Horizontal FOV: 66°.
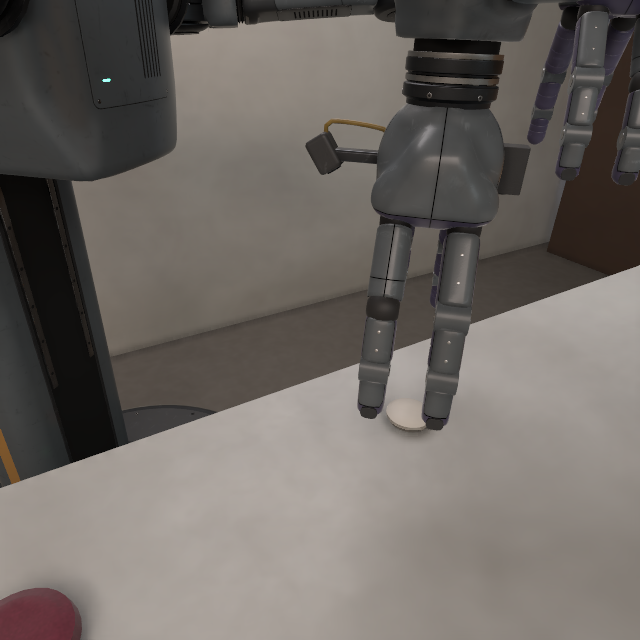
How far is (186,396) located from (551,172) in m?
2.368

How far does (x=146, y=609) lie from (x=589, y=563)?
0.291 m

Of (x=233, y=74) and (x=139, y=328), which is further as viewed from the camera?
(x=139, y=328)

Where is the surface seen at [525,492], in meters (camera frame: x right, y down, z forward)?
(0.161, 0.135, 0.385)

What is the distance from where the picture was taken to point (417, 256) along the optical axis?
8.192 ft

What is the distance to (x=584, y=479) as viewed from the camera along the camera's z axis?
398mm

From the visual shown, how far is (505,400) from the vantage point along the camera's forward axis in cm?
48.5

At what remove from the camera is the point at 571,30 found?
461 millimetres

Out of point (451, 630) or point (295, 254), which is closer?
point (451, 630)

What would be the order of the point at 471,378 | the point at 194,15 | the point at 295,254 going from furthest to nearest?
the point at 295,254
the point at 194,15
the point at 471,378

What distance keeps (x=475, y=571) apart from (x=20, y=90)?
0.558 meters

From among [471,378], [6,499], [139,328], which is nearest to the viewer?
[6,499]

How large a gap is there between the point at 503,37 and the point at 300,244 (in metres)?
1.813

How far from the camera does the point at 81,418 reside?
2.855 feet

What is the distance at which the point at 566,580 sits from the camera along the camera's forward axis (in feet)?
1.057

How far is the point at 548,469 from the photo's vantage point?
1.335 ft

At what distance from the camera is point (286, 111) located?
1788 mm

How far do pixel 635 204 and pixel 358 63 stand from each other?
159.7cm

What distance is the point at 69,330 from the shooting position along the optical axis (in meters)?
0.808

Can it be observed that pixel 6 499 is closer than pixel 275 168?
Yes

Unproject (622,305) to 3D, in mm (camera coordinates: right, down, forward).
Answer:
(416, -20, 674)

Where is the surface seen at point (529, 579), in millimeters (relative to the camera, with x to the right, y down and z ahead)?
(138, 170, 322)

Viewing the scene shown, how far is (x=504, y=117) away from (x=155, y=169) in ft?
5.609
